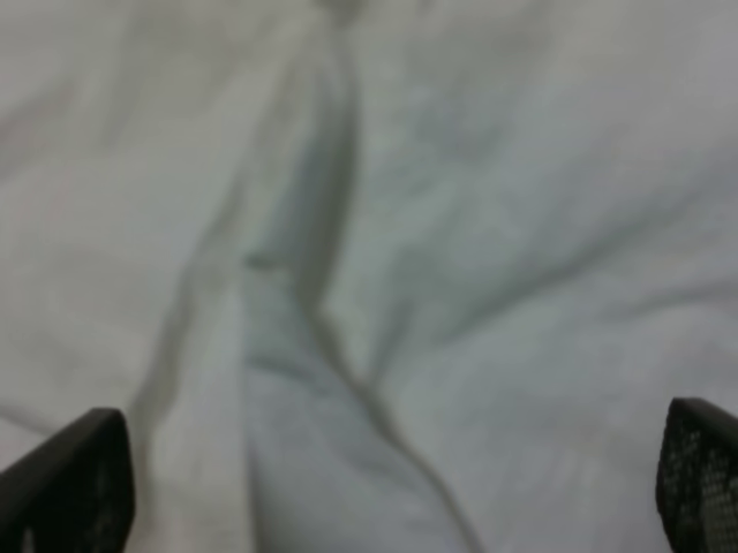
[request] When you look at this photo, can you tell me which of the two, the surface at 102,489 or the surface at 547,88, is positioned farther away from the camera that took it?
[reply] the surface at 547,88
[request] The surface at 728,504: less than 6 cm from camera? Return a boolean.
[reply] false
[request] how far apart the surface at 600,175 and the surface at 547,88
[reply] 2.8 cm
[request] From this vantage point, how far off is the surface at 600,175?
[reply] 19.2 cm
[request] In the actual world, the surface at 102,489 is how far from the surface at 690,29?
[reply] 18.2 cm
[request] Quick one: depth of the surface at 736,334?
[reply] 18.4 cm
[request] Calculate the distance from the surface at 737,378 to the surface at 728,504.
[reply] 9.7 cm
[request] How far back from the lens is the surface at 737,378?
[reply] 18.3 cm
